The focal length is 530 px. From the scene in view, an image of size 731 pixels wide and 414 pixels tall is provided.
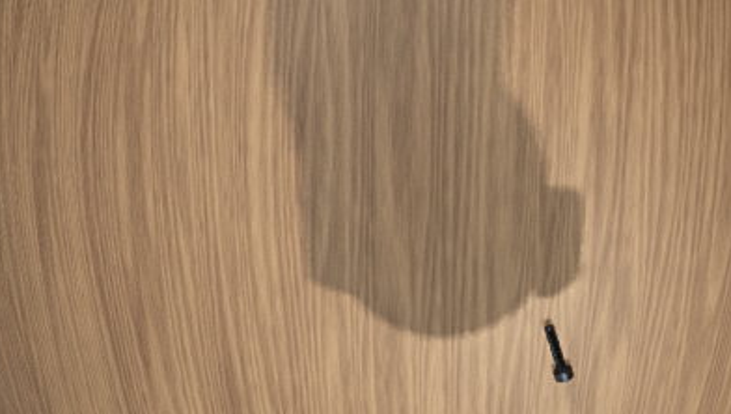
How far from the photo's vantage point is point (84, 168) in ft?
0.892

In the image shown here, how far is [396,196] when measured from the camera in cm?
23.6

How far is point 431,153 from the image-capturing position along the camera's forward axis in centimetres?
23.0

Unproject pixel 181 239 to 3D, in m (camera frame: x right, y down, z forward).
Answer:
(-0.095, 0.014, 0.263)

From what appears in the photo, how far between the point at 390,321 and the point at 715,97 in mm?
185

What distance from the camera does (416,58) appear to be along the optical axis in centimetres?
22.6

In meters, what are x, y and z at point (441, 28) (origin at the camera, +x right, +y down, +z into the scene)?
(0.030, -0.079, 0.222)

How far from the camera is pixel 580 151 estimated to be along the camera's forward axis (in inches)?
8.47

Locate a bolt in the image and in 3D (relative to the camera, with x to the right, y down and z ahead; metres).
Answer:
[562,368], at (0.090, 0.074, 0.222)

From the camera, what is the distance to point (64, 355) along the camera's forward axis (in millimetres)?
296

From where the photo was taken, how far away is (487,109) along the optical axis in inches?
8.74

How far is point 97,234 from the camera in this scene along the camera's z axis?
275mm
